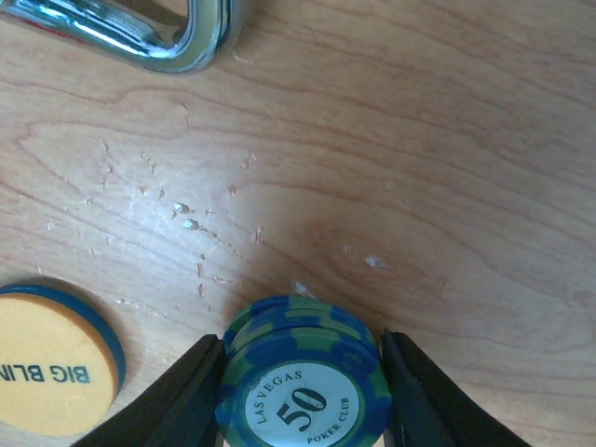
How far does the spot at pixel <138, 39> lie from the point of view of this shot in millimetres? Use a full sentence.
Along the camera's viewing axis, the spot at pixel <138, 39> is 71 millimeters out.

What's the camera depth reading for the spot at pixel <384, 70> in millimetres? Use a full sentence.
The camera is separated from the spot at pixel <384, 70> by 77 millimeters.

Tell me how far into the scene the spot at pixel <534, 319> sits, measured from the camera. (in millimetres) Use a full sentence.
The distance between the lens and the spot at pixel <534, 319> is 93 millimeters.

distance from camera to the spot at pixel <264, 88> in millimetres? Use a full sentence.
The camera is separated from the spot at pixel <264, 88> by 80 millimeters.

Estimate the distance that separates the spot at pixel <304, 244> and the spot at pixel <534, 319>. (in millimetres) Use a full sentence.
The spot at pixel <304, 244> and the spot at pixel <534, 319> sit about 62 millimeters from each other.

